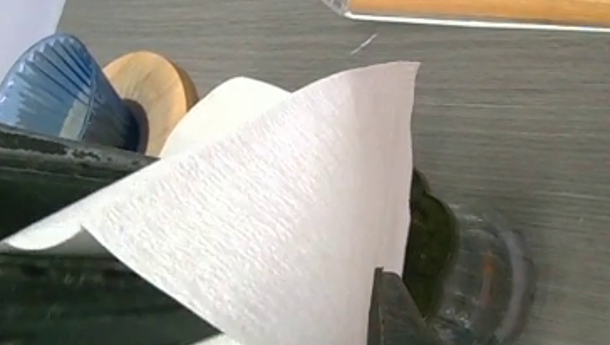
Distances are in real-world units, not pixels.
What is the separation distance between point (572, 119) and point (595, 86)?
0.023 meters

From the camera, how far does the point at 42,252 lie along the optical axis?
0.120 meters

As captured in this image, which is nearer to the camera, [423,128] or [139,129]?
[139,129]

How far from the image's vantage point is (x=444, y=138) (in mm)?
466

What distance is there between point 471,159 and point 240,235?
0.360 meters

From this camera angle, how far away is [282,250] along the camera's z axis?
10.9 cm

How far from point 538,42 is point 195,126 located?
23.6 cm

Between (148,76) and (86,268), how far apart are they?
32.1 cm

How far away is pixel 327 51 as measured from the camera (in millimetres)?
554

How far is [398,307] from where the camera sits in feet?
0.379

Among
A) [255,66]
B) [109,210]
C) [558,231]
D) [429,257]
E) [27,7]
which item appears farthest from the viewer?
[27,7]

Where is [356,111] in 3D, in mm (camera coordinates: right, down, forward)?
(9, -11, 128)

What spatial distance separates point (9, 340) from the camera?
0.409 ft

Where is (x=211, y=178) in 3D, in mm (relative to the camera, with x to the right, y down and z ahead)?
(-14, 1, 110)

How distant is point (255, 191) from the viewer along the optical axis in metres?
0.112

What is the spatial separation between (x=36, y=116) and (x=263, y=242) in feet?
1.169

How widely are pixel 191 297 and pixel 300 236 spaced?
2.0 cm

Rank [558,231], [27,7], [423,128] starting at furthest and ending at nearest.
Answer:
[27,7], [423,128], [558,231]

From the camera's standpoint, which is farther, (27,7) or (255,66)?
(27,7)

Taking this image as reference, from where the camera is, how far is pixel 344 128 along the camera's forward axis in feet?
0.410

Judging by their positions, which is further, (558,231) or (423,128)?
(423,128)

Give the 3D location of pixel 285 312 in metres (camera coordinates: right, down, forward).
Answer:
(-0.003, 0.020, 0.105)

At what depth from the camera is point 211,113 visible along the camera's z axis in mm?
314
